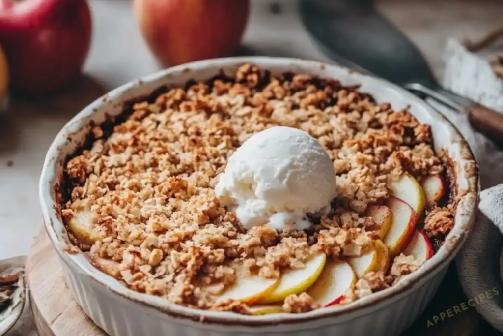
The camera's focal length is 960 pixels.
(1) Tell me the width of the scoop of vanilla ice cream in the real world.
a: 0.042 meters
b: 0.027 meters
c: 0.098 meters
d: 0.064 meters
Solution: d
(2) Not the pixel distance, the real one: how far is the apple slice with red skin near (296,280) from the scoop of vanilla ice cream near (278,180)?
a: 0.059 meters
b: 0.036 meters
c: 0.099 meters
d: 0.165 meters
Solution: a
(3) Tell me how far into the scene the apple slice with red skin near (296,280) sits, measured from the camera.
a: 0.479 meters
b: 0.862 meters
Solution: a
